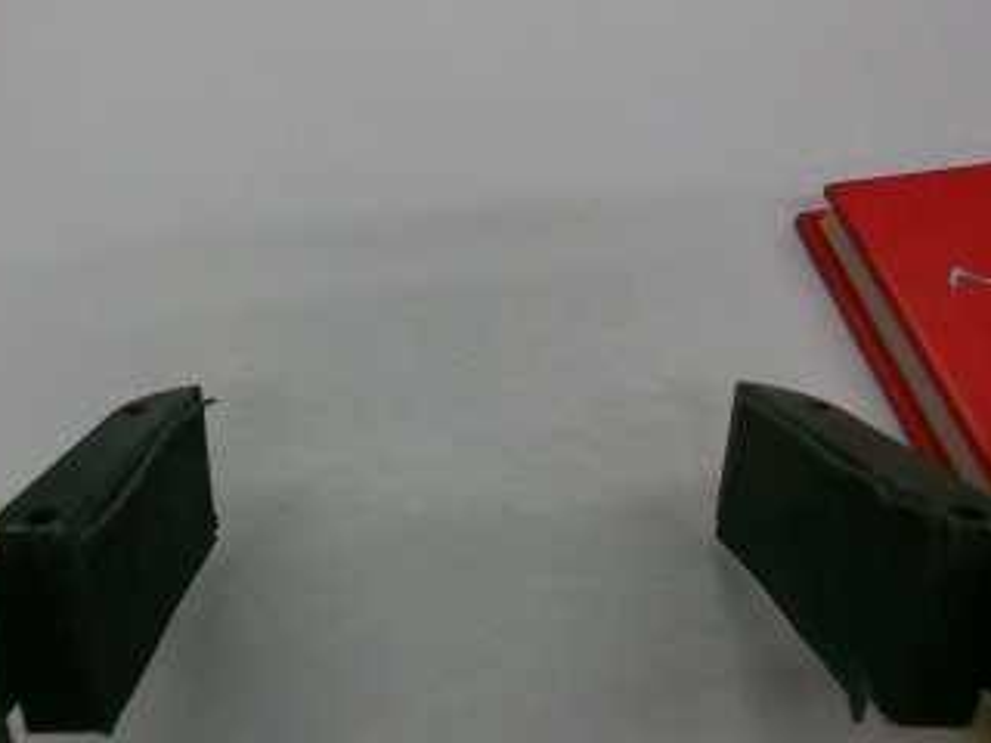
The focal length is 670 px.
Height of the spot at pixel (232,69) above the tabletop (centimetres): 0.0
